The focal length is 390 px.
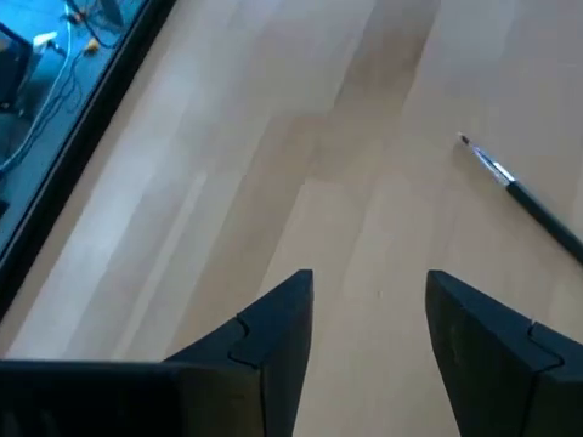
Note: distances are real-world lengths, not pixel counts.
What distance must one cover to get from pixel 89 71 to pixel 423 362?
2.93 metres

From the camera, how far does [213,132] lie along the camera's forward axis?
305 mm

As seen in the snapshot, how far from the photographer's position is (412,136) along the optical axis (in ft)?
0.70

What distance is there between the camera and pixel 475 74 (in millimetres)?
209

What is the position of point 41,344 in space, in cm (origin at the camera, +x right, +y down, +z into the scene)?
(-18.5, 9.4, 30.9)

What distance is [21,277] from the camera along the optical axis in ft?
1.17

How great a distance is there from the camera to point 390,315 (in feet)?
0.60

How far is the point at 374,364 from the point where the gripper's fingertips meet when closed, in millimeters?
86

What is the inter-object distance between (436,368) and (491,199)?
0.08 meters

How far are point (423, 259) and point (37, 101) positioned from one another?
3.23m

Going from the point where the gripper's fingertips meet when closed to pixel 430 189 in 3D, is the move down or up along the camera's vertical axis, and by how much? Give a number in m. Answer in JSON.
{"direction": "up", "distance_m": 0.035}

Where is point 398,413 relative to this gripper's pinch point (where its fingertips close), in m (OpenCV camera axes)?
(0.026, 0.063, 0.056)

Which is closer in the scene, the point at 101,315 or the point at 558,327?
the point at 558,327

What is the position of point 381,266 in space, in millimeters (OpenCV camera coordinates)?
(46, 24, 194)

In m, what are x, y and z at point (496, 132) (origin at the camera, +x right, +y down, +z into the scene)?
(0.103, -0.043, 0.190)

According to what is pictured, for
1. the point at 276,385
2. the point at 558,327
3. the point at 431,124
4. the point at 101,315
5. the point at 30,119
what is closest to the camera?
the point at 276,385

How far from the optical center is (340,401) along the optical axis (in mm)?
178

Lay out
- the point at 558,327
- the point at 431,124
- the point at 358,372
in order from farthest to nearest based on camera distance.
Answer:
the point at 431,124, the point at 358,372, the point at 558,327

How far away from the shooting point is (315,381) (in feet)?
0.62

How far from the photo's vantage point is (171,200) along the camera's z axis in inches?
11.76

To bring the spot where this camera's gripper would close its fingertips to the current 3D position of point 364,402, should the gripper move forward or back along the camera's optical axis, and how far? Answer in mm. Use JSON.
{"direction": "forward", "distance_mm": 65}

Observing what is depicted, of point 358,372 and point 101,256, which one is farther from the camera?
point 101,256

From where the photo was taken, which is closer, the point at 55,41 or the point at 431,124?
the point at 431,124

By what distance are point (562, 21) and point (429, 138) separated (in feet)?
0.30

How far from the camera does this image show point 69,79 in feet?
8.78

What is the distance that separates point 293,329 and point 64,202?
357mm

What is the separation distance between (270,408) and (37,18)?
3.80m
